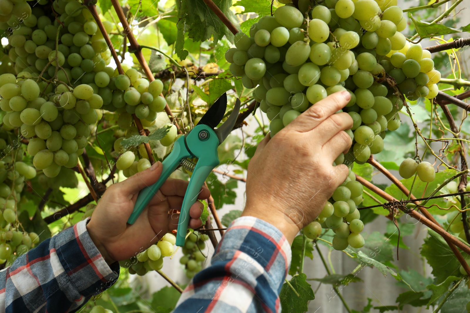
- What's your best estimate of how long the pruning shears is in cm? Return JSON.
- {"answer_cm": 19.1}
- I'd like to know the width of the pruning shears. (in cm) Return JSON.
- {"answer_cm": 5.1}
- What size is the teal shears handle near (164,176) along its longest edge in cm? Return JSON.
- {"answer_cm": 12.3}
